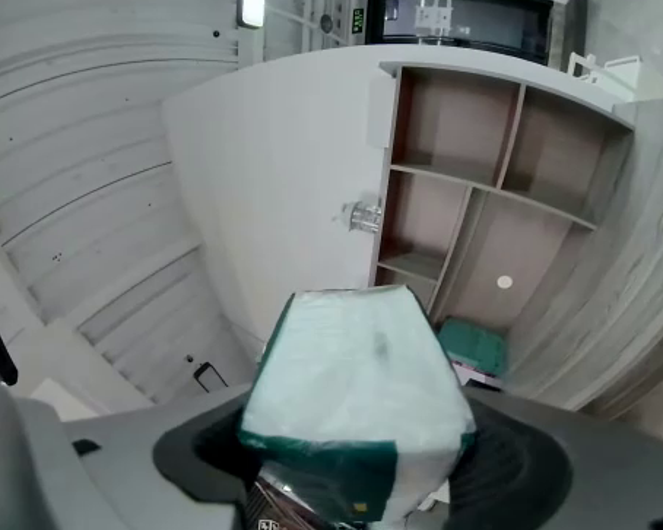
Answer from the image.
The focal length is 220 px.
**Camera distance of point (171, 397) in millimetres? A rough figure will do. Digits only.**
1731

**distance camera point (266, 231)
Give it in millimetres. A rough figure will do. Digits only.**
1138

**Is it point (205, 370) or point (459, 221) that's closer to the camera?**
point (459, 221)

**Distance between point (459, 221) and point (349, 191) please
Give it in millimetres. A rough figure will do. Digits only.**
405

